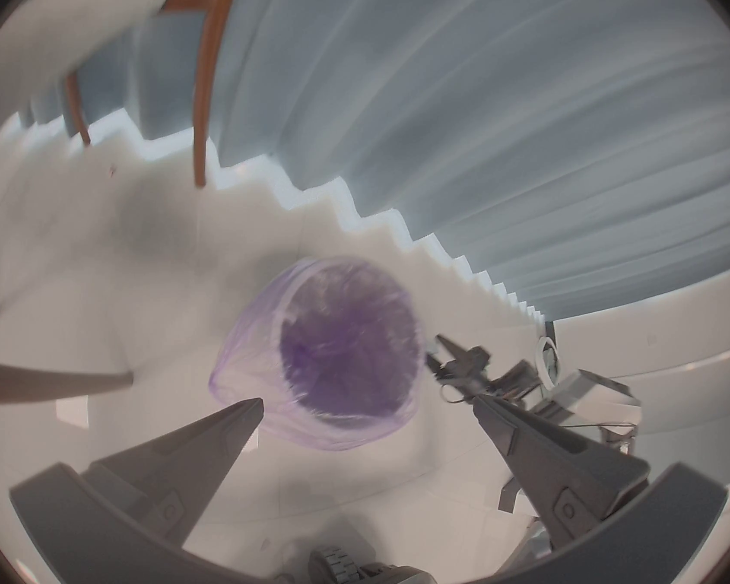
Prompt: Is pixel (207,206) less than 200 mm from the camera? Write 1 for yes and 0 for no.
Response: 0

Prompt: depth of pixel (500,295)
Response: Around 1200 mm

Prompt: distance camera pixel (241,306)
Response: Around 415 mm

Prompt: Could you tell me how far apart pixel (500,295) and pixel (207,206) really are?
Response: Around 1403 mm

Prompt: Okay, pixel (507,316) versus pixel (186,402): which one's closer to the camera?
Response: Pixel (186,402)

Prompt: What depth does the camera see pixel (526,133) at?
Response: Around 369 mm

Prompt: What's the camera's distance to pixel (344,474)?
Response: Around 462 mm

